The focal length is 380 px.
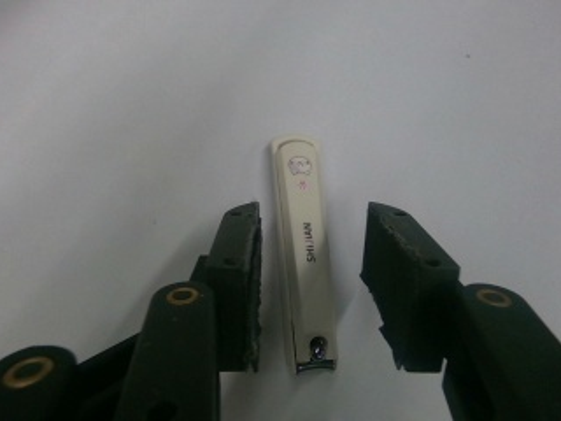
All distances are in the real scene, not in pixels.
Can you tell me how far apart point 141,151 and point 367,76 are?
0.086m

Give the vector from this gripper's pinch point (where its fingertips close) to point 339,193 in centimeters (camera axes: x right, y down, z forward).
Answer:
(1.0, -1.3, 1.4)

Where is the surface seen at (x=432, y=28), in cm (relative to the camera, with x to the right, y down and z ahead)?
(6.1, -7.3, 15.2)

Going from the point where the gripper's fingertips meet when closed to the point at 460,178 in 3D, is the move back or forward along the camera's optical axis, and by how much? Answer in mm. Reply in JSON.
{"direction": "forward", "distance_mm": 22}

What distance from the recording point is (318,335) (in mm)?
102

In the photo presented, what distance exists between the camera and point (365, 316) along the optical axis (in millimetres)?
118

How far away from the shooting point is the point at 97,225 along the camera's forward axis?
0.379ft

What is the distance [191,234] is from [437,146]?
92 millimetres

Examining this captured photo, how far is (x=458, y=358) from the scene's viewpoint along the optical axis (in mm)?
67

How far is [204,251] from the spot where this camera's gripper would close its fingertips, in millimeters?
34

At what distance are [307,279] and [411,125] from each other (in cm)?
7.2

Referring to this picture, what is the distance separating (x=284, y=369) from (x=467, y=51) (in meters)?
0.138

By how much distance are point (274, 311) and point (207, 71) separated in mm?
86

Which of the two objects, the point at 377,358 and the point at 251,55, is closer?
the point at 377,358

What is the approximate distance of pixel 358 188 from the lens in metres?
0.129

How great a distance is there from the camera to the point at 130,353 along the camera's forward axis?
67 mm

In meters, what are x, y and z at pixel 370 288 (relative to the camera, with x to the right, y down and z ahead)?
(0.022, 0.019, 0.095)

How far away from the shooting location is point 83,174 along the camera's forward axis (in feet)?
0.391

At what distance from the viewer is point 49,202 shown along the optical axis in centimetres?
11.6

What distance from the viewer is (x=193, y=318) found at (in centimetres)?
6.3

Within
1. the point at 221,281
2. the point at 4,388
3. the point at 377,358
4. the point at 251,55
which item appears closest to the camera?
the point at 4,388

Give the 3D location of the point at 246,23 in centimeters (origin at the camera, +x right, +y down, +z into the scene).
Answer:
(-1.3, -7.0, 14.2)

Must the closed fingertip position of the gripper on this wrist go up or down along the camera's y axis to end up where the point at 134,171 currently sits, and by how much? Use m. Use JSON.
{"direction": "up", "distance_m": 0.020}

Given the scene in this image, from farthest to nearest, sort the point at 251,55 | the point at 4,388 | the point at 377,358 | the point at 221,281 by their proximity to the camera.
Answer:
the point at 251,55
the point at 377,358
the point at 221,281
the point at 4,388

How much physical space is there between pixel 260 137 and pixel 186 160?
26 millimetres

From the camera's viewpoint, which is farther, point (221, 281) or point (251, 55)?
point (251, 55)

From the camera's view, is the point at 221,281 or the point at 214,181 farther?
the point at 214,181
